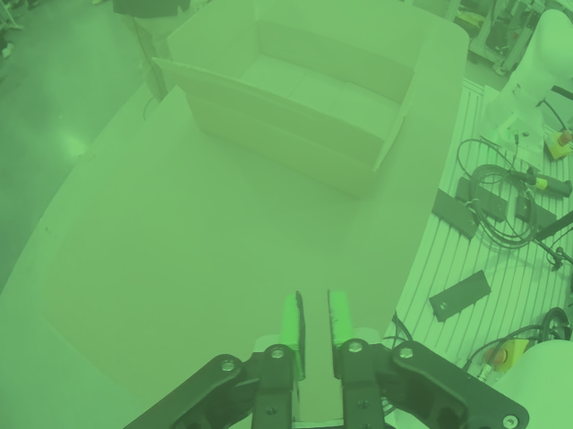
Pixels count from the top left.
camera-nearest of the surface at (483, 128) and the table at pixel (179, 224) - The table at pixel (179, 224).
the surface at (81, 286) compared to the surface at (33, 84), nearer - The surface at (81, 286).
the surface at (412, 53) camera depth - 0.52 m.
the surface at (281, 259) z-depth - 0.52 m.
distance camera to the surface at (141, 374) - 0.45 m.
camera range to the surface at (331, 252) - 0.52 m.
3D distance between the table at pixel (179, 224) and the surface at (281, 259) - 0.19 m.
